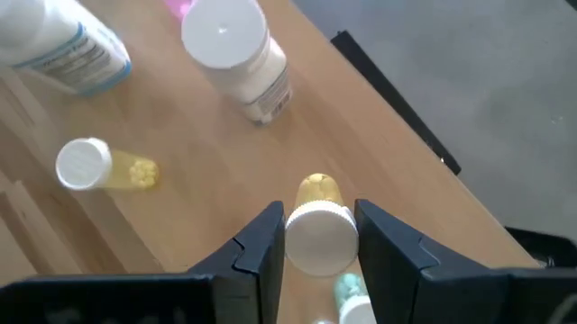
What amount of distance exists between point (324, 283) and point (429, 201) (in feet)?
0.30

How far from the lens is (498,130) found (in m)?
1.20

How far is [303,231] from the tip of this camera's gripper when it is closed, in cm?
1.5

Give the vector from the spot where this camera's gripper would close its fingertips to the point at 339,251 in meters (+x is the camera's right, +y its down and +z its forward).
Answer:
(0.005, 0.011, -0.013)

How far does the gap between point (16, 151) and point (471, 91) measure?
142.4cm

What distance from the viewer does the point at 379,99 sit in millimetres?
210

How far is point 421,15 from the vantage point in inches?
50.29

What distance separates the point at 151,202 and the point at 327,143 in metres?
0.13

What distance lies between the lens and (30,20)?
0.16 metres

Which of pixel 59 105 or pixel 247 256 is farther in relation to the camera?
pixel 59 105

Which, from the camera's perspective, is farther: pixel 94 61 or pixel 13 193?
pixel 13 193

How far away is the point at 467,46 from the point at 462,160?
501 mm

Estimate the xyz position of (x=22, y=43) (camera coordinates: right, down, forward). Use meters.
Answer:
(-0.150, -0.066, 0.160)

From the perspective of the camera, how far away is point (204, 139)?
8.30 inches

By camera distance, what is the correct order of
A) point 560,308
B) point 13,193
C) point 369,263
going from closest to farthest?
point 560,308
point 369,263
point 13,193

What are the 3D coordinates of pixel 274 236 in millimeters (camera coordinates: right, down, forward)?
(-5, 19, 76)

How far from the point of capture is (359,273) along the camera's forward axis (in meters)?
0.20

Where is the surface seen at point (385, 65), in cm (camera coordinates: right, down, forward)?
(39.5, -42.1, 125.5)

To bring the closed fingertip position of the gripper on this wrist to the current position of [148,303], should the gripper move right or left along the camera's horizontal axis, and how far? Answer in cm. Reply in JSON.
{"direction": "left", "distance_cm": 2.8}

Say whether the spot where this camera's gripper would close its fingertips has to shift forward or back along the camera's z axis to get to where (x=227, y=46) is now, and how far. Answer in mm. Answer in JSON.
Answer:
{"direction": "forward", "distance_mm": 23}

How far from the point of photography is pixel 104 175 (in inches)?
6.00

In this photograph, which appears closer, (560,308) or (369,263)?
(560,308)

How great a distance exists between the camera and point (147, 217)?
8.10 inches

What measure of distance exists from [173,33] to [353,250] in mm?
211

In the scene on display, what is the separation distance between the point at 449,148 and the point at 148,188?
1240 millimetres

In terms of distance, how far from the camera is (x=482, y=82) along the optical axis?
1.23 m

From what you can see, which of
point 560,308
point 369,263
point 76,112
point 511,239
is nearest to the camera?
point 560,308
